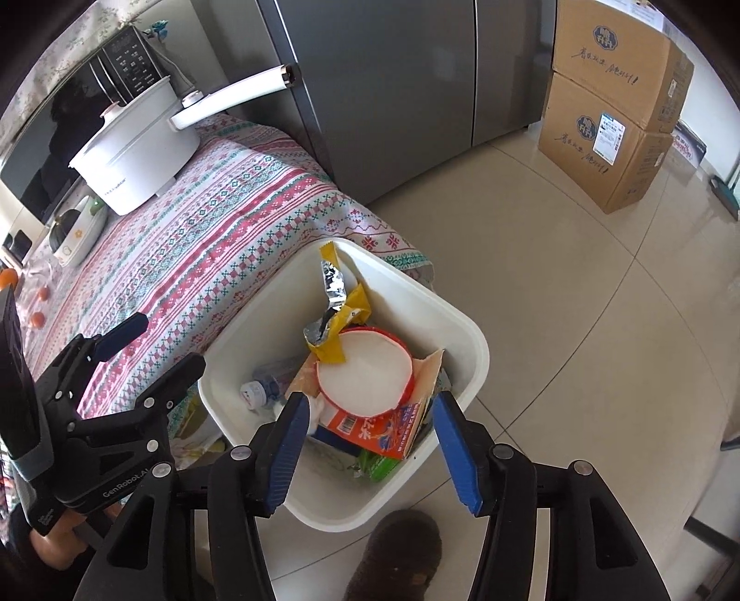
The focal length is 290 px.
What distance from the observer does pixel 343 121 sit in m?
0.394

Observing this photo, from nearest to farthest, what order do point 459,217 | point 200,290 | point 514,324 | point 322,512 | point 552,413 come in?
point 322,512, point 200,290, point 552,413, point 514,324, point 459,217

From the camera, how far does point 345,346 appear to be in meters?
0.334

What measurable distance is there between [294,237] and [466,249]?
1.378 feet

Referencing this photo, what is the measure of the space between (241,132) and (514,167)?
0.736 meters

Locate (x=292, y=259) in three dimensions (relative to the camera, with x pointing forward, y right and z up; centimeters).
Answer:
(28.0, -8.2, 6.8)

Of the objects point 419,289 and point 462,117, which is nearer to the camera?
point 419,289

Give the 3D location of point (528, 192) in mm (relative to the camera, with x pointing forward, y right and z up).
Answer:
(611, 413, 351)

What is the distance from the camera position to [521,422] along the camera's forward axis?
426 mm

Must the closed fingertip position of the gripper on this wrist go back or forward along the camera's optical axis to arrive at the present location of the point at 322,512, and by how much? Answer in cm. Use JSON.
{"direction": "forward", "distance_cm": 7.1}

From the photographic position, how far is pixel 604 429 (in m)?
0.384

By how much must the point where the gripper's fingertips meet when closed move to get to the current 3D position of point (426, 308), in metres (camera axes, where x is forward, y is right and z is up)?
(0.131, 0.049, 0.052)

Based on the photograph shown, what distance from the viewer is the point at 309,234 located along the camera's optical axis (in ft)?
0.881

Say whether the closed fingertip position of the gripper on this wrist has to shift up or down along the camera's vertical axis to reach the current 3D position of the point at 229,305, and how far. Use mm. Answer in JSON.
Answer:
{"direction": "up", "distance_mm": 55}

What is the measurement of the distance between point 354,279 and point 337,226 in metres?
0.065

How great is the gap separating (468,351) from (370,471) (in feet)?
0.578

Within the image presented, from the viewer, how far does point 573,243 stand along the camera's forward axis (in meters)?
0.540

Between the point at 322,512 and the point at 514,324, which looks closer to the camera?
the point at 322,512

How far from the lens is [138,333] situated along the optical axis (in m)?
0.177

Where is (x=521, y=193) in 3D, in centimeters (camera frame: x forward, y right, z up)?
(61.1, 39.0, 34.2)

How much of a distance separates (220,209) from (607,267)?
30.59 inches

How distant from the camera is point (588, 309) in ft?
1.568

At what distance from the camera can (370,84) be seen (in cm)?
35.5

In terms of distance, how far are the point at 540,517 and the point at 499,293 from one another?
0.440 metres

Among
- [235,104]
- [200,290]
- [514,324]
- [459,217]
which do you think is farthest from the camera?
[459,217]

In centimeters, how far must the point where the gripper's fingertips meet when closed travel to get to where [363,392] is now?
18.9

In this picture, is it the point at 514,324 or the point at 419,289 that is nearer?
the point at 419,289
